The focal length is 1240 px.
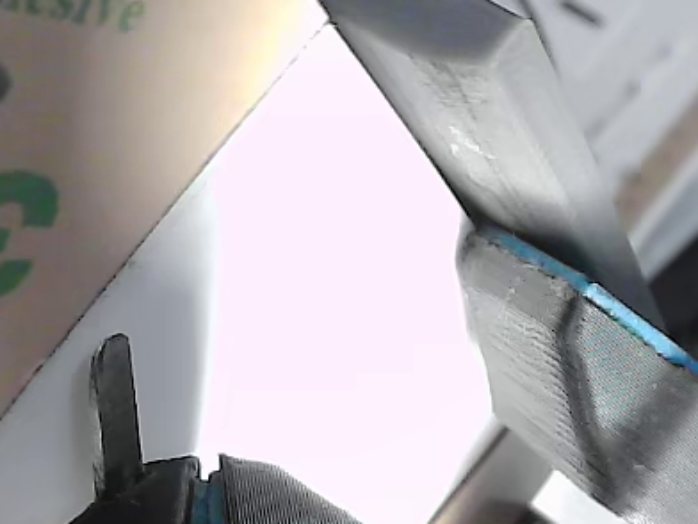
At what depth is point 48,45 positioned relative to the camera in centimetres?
8.9

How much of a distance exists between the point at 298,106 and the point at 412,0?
1.5 cm

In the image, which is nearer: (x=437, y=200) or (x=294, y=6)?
(x=294, y=6)

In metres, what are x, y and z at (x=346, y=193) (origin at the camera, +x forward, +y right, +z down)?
(0.129, 0.000, -0.007)

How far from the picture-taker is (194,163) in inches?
4.27

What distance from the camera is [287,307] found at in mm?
132

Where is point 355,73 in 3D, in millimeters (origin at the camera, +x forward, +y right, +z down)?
(120, 1, -18)

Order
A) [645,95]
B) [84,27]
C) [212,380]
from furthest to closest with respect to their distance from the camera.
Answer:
[645,95]
[212,380]
[84,27]

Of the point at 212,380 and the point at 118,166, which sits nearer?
the point at 118,166

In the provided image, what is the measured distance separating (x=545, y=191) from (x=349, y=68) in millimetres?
25

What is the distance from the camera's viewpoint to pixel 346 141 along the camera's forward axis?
12.4cm

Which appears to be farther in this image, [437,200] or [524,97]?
[437,200]

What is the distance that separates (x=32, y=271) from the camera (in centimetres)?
10.0

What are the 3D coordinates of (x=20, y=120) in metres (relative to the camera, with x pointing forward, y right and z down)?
(0.091, -0.025, -0.011)

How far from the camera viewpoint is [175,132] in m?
0.10

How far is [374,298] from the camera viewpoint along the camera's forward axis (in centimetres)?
14.4

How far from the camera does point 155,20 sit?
0.10 metres

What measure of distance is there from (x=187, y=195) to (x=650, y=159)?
4.910 ft

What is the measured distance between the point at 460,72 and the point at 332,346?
0.154 feet

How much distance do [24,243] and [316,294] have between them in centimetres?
4.4

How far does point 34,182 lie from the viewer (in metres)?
0.10

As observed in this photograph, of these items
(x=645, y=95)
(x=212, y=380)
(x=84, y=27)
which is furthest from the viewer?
(x=645, y=95)

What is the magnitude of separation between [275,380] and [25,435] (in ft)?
0.11
